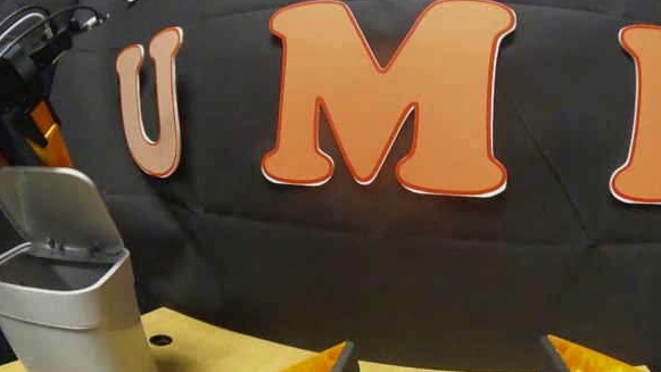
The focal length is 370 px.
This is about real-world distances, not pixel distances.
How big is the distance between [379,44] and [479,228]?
318mm

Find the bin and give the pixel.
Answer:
(68, 328)

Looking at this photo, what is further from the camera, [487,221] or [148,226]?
[148,226]

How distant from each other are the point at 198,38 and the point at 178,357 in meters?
0.662

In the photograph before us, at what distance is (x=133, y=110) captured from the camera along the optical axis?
66.5 centimetres

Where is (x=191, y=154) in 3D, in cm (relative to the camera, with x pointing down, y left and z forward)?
(-6.2, 25.5, 62.4)

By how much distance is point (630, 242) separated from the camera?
374mm

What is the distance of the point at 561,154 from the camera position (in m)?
0.396

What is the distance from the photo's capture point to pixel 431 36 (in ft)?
1.424

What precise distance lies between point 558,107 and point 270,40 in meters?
0.444

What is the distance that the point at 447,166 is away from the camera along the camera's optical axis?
0.448 meters

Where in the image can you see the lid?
(54, 209)

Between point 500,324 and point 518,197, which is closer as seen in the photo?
point 518,197

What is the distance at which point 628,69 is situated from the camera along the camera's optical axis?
1.122 feet

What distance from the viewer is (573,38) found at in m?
0.367

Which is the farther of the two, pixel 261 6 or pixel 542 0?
pixel 261 6

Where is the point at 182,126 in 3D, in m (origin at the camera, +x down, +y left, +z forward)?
(-0.118, 0.279, 0.626)

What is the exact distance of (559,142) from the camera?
0.395m

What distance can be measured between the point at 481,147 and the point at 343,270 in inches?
11.55
